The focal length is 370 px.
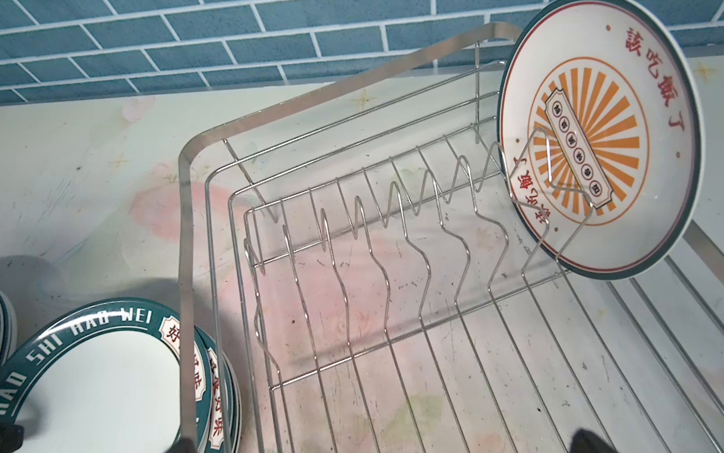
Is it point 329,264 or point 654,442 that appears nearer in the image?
point 654,442

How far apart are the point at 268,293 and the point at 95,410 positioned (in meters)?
0.169

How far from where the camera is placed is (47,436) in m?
0.319

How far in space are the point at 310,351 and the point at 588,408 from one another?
226mm

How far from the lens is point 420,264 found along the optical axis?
1.156 feet

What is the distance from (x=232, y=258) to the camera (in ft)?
1.313

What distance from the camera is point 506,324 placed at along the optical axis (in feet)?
1.012

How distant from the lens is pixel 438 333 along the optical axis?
1.043 feet

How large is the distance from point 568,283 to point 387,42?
34.9 cm

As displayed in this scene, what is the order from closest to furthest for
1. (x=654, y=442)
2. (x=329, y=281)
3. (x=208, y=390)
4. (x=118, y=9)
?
(x=654, y=442) → (x=208, y=390) → (x=329, y=281) → (x=118, y=9)

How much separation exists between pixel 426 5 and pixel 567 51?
0.783 ft

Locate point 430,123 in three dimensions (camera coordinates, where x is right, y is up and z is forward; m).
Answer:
(0.081, 0.111, 0.435)

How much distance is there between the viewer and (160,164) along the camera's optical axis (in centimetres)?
49.2

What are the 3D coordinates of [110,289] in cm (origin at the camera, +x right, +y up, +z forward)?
(-26.9, -6.5, 41.3)

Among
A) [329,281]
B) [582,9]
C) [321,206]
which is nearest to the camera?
[582,9]

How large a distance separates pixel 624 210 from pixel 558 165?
0.207ft

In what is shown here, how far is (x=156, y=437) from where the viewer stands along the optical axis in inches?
12.74

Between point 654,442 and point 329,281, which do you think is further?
point 329,281

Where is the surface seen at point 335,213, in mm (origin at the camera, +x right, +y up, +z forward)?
(-27, 12, 401)

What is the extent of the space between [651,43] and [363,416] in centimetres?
29.8

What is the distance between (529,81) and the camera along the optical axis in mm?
291

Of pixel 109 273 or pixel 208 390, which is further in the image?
pixel 109 273

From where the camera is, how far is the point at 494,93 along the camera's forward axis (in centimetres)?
43.3
